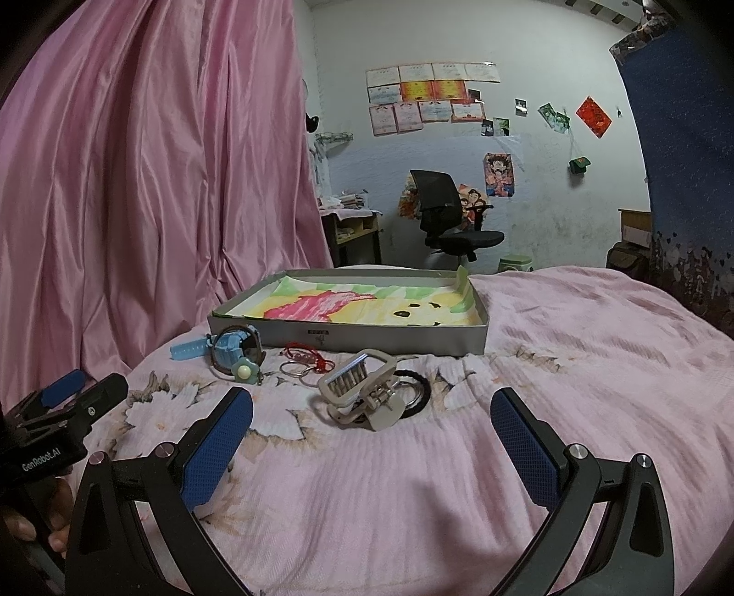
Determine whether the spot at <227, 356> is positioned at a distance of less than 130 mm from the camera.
No.

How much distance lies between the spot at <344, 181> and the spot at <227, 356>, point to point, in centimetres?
I'd say 225.4 cm.

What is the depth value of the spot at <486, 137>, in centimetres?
About 183.1 cm.

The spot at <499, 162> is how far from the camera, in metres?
It's about 1.878 m away.

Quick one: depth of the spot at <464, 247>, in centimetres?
I'd estimate 173.3 cm.

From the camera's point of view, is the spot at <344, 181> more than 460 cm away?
No.

